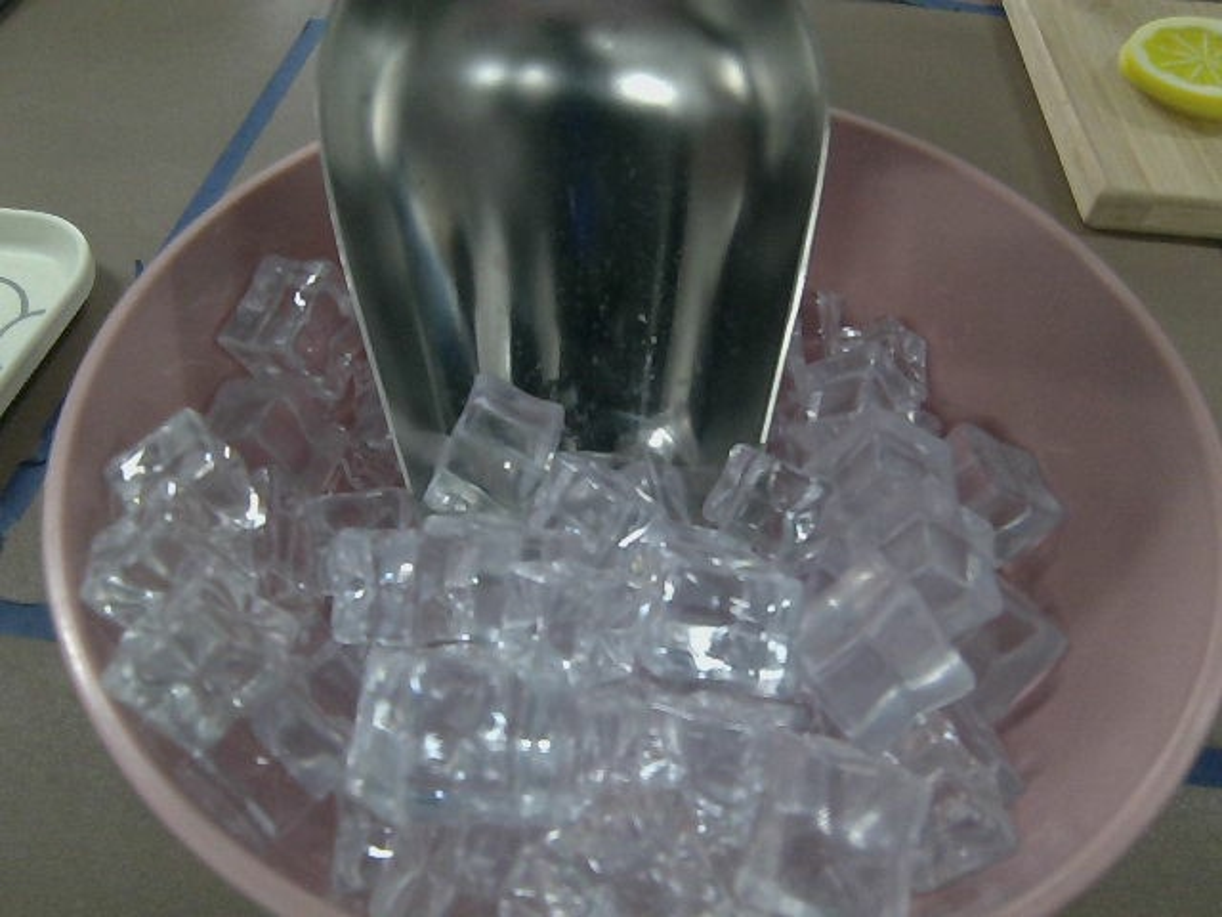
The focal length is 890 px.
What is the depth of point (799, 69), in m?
0.158
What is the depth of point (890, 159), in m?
0.213
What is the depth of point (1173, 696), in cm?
13.5
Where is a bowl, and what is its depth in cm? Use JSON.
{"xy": [1045, 352], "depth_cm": 20.0}
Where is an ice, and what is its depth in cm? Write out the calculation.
Pixel: (1003, 488)
Edge pixels: (965, 424), (1038, 543)
Apparent span = sqrt((1038 - 965)**2 + (543 - 424)**2) = 140 px
Actual span ~ 3.2 cm
Distance = focal length * actual span / apparent span = 890 * 3.2 / 140 = 20.3 cm
